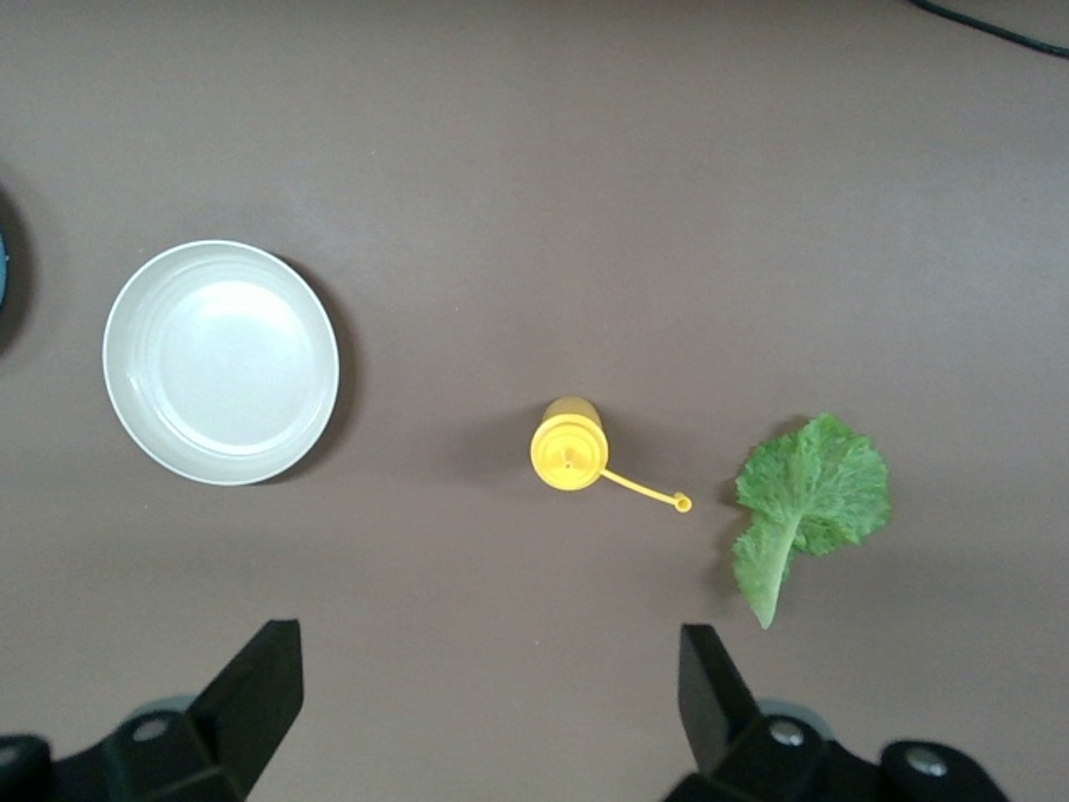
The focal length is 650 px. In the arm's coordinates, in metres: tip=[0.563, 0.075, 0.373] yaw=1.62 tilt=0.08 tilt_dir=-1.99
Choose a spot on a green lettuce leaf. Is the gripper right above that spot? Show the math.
Green lettuce leaf: at (810, 483)
Spot straight below the gripper: (543, 472)
Error right in the image ≈ 0.203 m
Error up in the image ≈ -0.034 m
Image right, in the arm's axes = (cos(yaw), sin(yaw)) = (cos(1.62), sin(1.62)) = (-0.049, 0.999)
Image up, in the arm's axes = (-sin(yaw), cos(yaw)) = (-0.999, -0.049)
Move = error right × image right + error up × image up = 0.203 × (-0.049, 0.999) + (-0.034) × (-0.999, -0.049) = (0.024, 0.204) m
Goal = tip + move = (0.563, 0.075) + (0.024, 0.204) = (0.587, 0.279) m
Distance to move = √(0.024² + 0.204²) = 0.205 m
Lined up (within 0.02 m)? 0.205 ≥ 0.02, so no
